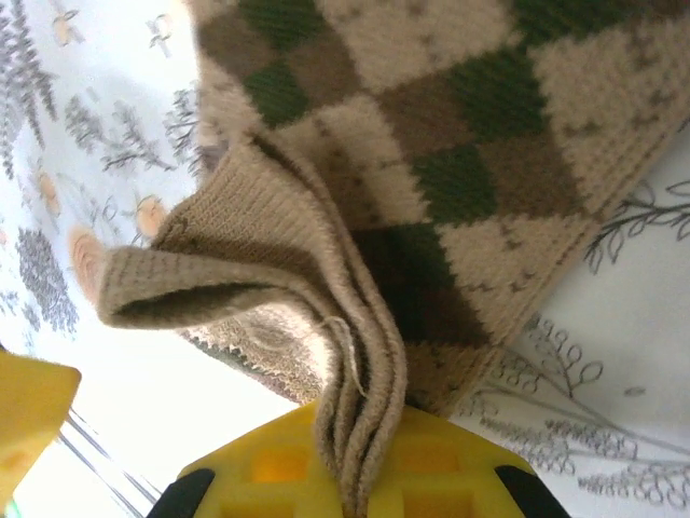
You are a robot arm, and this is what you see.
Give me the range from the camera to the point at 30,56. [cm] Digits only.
14.6
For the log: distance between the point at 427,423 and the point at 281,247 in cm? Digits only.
4.2
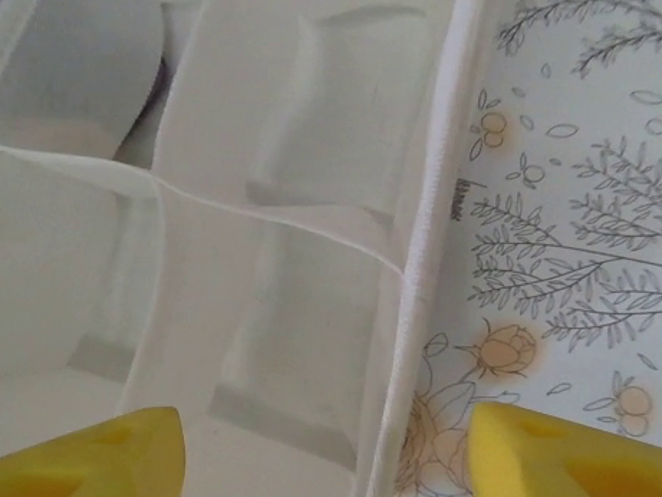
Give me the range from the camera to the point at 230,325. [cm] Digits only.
21.7
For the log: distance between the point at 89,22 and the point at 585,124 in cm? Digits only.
17.8
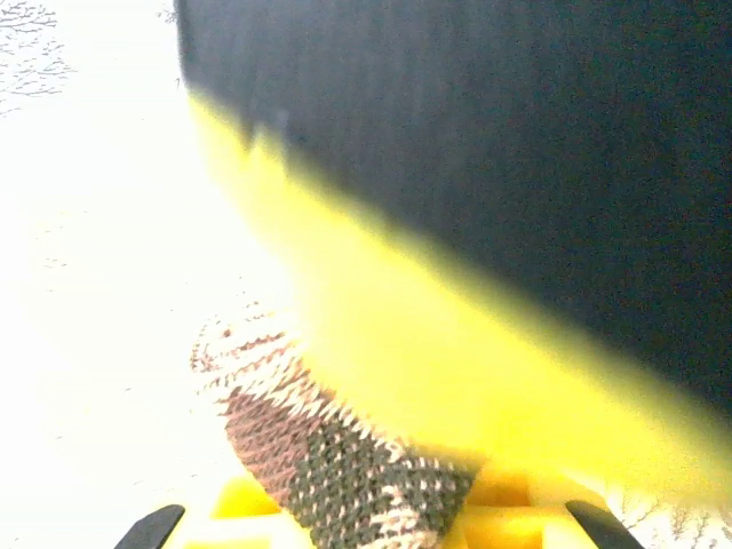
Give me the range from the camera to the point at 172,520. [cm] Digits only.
5.8
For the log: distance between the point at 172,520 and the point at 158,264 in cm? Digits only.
7.8
